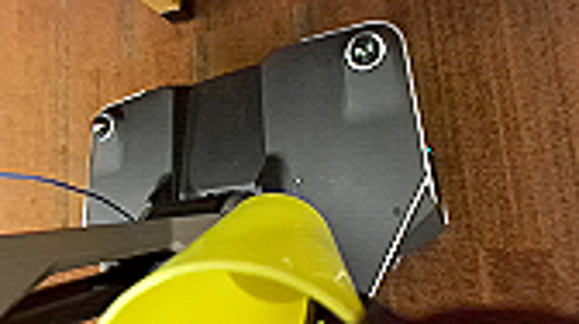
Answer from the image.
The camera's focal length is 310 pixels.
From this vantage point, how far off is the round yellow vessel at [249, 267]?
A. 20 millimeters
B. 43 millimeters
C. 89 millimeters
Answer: C. 89 millimeters
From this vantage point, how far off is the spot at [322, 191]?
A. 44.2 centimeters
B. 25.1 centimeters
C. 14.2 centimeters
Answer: A. 44.2 centimeters
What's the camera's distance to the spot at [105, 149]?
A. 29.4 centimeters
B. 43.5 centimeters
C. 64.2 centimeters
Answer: C. 64.2 centimeters
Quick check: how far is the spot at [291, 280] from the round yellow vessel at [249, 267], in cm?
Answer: 1.3 centimeters
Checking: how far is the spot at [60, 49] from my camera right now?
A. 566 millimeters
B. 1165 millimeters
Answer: B. 1165 millimeters
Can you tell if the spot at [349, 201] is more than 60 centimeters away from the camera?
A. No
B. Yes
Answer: A. No
